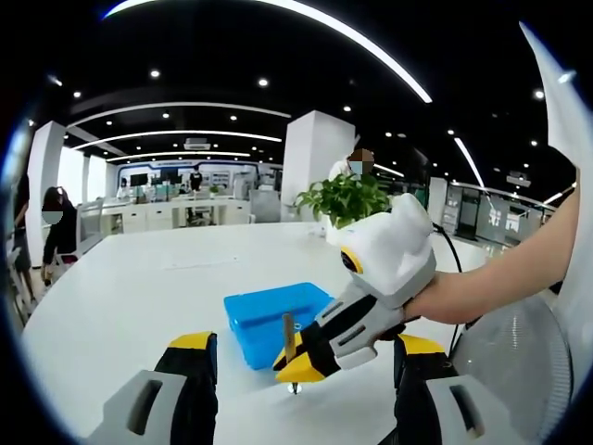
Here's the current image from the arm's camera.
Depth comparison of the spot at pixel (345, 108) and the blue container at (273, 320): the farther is the spot at pixel (345, 108).
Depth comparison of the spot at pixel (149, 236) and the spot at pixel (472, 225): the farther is the spot at pixel (472, 225).
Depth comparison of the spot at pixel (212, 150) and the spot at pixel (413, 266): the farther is the spot at pixel (212, 150).
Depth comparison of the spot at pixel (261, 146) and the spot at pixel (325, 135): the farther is the spot at pixel (261, 146).
